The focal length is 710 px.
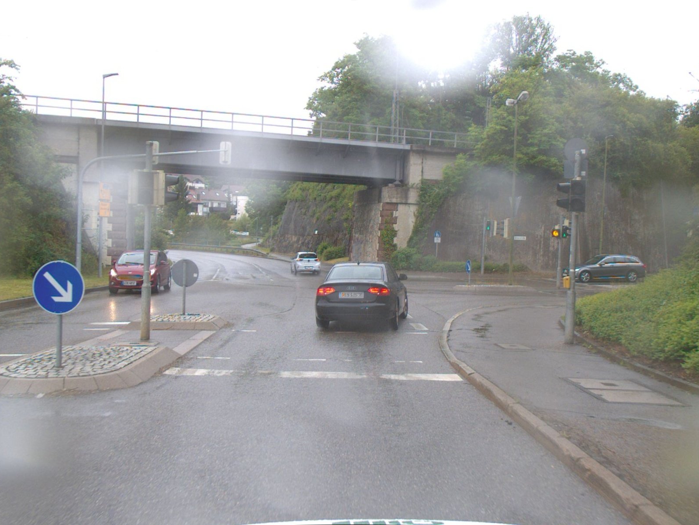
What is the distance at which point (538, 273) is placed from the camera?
1697 inches

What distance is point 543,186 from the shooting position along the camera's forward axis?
145 ft

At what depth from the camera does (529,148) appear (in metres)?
42.8

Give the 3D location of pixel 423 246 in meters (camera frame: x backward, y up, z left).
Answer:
(-47.62, 1.04, -5.00)

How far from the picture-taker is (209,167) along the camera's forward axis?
151 feet

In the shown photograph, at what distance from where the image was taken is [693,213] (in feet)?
53.9

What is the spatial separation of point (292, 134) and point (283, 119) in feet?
3.44

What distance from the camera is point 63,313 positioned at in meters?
8.21

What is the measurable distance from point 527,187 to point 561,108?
518 cm

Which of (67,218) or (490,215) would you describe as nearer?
(67,218)

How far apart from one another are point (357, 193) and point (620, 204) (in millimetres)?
20291

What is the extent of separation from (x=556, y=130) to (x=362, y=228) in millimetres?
16262

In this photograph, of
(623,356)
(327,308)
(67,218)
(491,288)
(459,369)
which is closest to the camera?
(459,369)

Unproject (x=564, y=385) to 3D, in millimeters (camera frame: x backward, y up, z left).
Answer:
(-8368, -1390, -2554)

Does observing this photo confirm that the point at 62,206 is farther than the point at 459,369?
Yes

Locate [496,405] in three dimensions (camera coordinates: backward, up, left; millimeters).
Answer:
(-7581, -1458, -1576)

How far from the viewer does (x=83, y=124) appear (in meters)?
42.6

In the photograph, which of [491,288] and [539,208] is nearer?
[491,288]

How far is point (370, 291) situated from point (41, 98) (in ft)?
116

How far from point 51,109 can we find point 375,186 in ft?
77.3

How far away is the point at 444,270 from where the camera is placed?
44.0 m

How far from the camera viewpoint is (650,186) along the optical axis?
1752 inches

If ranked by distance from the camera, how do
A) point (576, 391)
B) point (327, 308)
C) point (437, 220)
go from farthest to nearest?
point (437, 220) > point (327, 308) > point (576, 391)
